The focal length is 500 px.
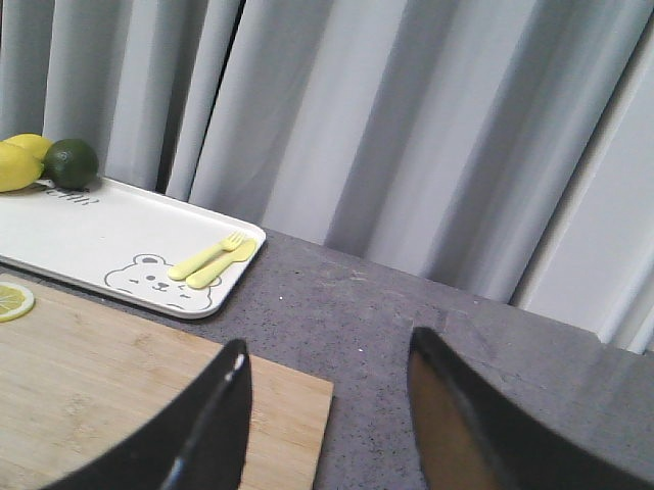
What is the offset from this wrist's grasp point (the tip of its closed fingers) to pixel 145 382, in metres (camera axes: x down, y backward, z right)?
(0.085, -0.280, -0.142)

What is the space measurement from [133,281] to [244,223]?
0.224 m

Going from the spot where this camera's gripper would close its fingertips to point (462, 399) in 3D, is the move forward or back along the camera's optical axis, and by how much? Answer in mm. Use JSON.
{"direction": "back", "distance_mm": 35}

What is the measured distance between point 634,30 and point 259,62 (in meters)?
0.483

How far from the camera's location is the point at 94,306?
0.461 metres

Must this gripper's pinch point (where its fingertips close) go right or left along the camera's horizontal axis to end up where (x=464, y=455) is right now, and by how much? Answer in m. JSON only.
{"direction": "right", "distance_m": 0.017}

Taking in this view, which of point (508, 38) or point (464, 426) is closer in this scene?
point (464, 426)

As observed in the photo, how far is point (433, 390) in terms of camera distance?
9.1 centimetres

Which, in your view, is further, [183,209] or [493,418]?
[183,209]

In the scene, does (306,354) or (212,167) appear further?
(212,167)

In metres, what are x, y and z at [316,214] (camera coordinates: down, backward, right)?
(-0.029, -0.785, -0.012)

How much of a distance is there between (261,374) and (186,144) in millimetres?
439

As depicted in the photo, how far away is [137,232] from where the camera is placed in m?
0.642

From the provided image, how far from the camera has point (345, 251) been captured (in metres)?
0.808

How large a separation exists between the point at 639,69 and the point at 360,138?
1.185 ft

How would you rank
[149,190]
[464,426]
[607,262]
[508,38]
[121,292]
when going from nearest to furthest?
[464,426], [121,292], [508,38], [607,262], [149,190]

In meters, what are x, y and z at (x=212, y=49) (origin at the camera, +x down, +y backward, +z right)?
(-0.257, -0.707, -0.156)

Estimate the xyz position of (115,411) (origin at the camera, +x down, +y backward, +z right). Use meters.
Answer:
(0.128, -0.363, -0.149)

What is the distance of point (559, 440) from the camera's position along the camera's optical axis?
0.070 meters

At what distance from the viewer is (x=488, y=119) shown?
2.263 feet

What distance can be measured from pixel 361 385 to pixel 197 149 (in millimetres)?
452

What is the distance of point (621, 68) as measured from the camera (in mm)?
652

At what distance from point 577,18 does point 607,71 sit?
0.261ft

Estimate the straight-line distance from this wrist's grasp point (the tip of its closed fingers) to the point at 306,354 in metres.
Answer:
0.408

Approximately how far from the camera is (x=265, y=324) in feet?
1.786

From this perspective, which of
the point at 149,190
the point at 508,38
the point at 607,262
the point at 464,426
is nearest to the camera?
the point at 464,426

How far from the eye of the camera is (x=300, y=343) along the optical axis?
20.85 inches
